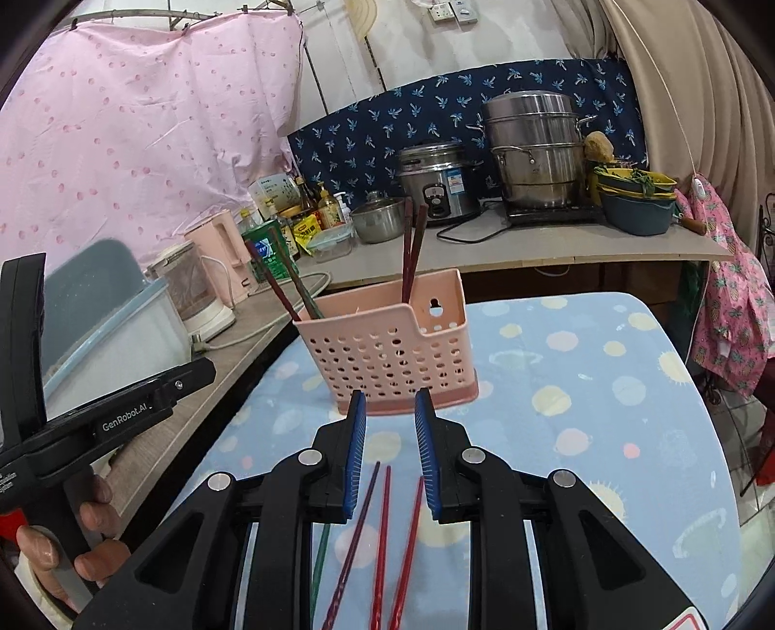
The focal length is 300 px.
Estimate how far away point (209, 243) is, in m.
0.644
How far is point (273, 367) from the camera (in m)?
0.535
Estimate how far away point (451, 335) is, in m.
0.301
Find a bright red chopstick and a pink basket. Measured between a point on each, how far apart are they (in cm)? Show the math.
Bright red chopstick: pixel (383, 524), depth ~ 23.8 cm
Pink basket: pixel (375, 344), depth ~ 31.5 cm
Difference across the image ~ 16.7 cm
Depth difference = 31.5 - 23.8 = 7.7 cm
Total distance = sqrt(difference across the image**2 + depth difference**2) = sqrt(16.7**2 + 7.7**2) = 18.4 cm
